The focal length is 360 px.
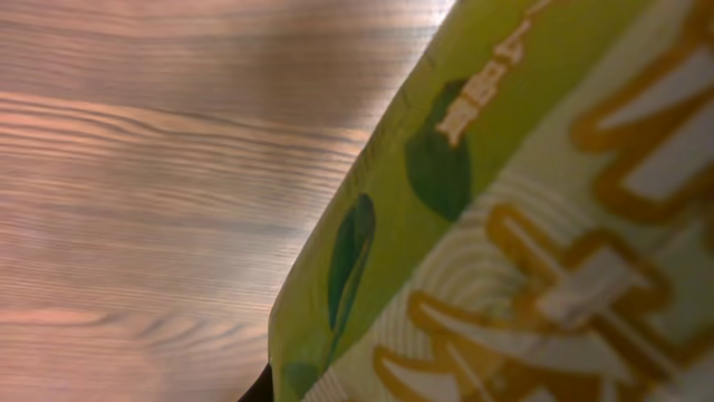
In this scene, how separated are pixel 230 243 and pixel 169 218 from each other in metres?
0.048

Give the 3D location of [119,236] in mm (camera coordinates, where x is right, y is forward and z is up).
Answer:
(-181, 272, -26)

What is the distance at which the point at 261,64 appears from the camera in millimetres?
233

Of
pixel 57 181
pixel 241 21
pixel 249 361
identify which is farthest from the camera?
pixel 249 361

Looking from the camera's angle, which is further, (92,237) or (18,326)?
(18,326)

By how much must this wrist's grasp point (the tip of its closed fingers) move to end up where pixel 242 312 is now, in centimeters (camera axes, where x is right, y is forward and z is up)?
(-9.7, 20.9, -5.9)

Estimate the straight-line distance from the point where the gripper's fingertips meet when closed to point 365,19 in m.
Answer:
0.198

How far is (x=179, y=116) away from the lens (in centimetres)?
24.2

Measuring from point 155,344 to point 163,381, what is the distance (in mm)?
43

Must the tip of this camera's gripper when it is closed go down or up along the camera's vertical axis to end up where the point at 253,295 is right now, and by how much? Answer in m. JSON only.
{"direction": "down", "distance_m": 0.043}

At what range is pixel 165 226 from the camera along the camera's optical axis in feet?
0.890

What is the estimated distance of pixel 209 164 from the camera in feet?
0.838

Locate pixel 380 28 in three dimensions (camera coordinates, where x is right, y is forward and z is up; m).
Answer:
(0.014, 0.229, 0.110)

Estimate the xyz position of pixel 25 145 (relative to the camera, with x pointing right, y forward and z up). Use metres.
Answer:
(-0.227, 0.244, 0.038)

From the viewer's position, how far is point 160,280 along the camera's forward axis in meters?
0.289

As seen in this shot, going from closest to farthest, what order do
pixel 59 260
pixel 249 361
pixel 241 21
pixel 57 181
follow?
pixel 241 21 < pixel 57 181 < pixel 59 260 < pixel 249 361

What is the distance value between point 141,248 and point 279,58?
0.179m

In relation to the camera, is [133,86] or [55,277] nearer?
[133,86]

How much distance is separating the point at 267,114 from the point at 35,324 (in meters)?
0.267

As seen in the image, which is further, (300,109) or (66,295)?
(66,295)

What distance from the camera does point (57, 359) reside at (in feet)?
1.023

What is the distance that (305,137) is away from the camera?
252 millimetres

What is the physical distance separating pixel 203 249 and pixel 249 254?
0.115ft

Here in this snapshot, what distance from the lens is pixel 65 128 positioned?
0.241 m

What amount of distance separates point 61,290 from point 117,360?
0.256 feet

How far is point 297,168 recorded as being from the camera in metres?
0.260
